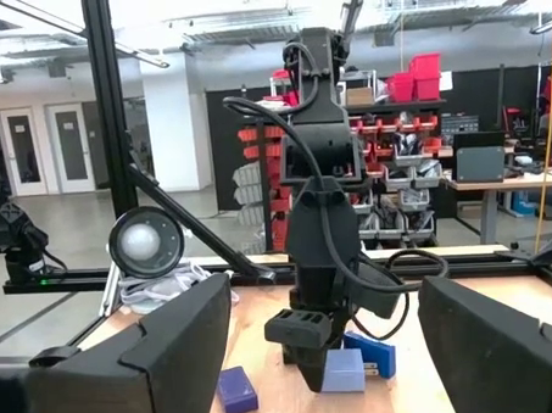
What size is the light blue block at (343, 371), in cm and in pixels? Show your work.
Physical span ≈ 4.2 cm
Edge pixels: (343, 350), (343, 391)
Span in pixels = 391 - 350 = 41 px
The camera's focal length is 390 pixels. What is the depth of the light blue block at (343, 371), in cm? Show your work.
Depth = focal length · physical span / span in pixels = 390 · 4.2 / 41 = 40.0 cm
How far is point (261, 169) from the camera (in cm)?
280.7
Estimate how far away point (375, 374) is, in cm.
44.5
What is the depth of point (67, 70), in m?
4.957
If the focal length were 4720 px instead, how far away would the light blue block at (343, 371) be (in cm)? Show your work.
Depth = focal length · physical span / span in pixels = 4720 · 4.2 / 41 = 483.5 cm
